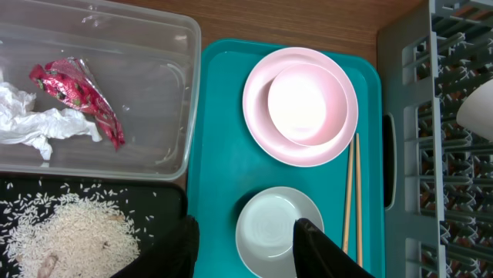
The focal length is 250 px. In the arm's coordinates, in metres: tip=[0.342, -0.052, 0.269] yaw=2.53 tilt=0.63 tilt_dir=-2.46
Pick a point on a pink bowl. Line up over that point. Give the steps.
Pink bowl: at (306, 95)
Going straight down, the gripper lands at: (209, 190)
Gap right in the image ≈ 0.148 m
Gap up in the image ≈ 0.148 m
Image right, in the arm's axes = (cos(yaw), sin(yaw)) = (cos(2.53), sin(2.53)) = (-0.819, 0.574)
Image up, in the arm's axes = (-sin(yaw), cos(yaw)) = (-0.574, -0.819)
Move = gap right · image right + gap up · image up = 0.148 · (-0.819, 0.574) + 0.148 · (-0.574, -0.819) = (-0.206, -0.036) m
Target = tip + move = (0.342, -0.052) + (-0.206, -0.036) = (0.136, -0.088) m
Distance to move = √((-0.206)² + (-0.036)²) = 0.209 m
Already lined up (within 0.02 m)? 0.209 ≥ 0.02, so no
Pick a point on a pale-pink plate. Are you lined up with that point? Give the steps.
Pale-pink plate: at (298, 155)
Going straight down, the gripper lands at: (209, 190)
Gap right in the image ≈ 0.130 m
Gap up in the image ≈ 0.052 m
Image right, in the arm's axes = (cos(yaw), sin(yaw)) = (cos(2.53), sin(2.53)) = (-0.819, 0.574)
Image up, in the arm's axes = (-sin(yaw), cos(yaw)) = (-0.574, -0.819)
Move = gap right · image right + gap up · image up = 0.130 · (-0.819, 0.574) + 0.052 · (-0.574, -0.819) = (-0.136, 0.032) m
Target = tip + move = (0.342, -0.052) + (-0.136, 0.032) = (0.206, -0.020) m
Distance to move = √((-0.136)² + 0.032²) = 0.140 m
Lined up (within 0.02 m)? 0.140 ≥ 0.02, so no
